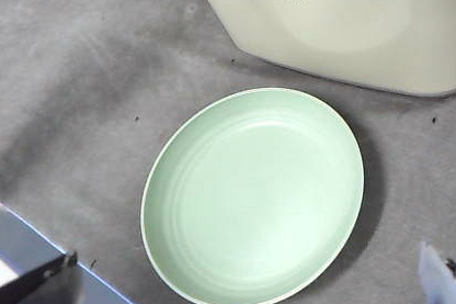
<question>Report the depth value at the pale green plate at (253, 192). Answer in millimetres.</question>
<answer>431 millimetres, roughly.</answer>
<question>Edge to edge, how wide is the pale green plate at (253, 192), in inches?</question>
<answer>Something like 7.7 inches.</answer>
